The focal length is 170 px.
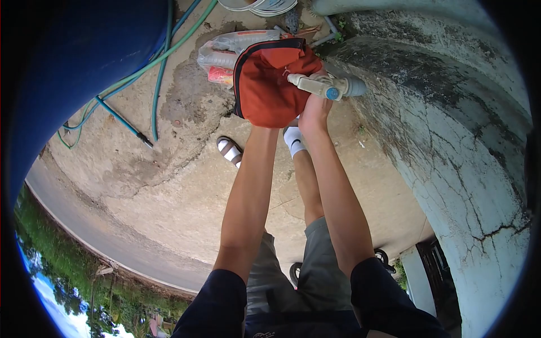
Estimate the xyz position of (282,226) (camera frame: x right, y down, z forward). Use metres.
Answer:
(0.079, 0.495, 1.517)

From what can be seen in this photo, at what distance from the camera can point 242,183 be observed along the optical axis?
27.6 cm

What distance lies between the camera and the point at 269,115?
0.278 metres

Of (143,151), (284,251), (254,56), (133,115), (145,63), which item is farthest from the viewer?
(284,251)

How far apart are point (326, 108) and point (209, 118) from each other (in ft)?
2.307

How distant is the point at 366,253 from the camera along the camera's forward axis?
24.3 cm

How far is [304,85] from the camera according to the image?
17.7 cm

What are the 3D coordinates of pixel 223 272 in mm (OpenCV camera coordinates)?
(-69, 137, 201)

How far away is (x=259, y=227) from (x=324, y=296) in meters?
0.287

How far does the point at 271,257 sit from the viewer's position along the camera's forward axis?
0.508m

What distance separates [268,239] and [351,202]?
0.388 meters

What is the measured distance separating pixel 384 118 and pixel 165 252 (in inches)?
120.36

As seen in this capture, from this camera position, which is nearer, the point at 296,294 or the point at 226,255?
the point at 226,255

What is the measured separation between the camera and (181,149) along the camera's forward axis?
928mm

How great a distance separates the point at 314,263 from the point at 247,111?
15.74 inches

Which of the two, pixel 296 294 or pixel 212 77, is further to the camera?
pixel 212 77

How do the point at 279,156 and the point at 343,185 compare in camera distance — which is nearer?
the point at 343,185

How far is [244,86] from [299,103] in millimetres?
105

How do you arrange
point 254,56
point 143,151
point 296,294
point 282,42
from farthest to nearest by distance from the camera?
point 143,151, point 296,294, point 254,56, point 282,42

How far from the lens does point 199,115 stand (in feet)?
2.635

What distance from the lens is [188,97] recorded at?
72.3 centimetres

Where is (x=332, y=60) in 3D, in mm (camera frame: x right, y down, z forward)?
(213, -407, 505)

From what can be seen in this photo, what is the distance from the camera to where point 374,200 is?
49.60 inches
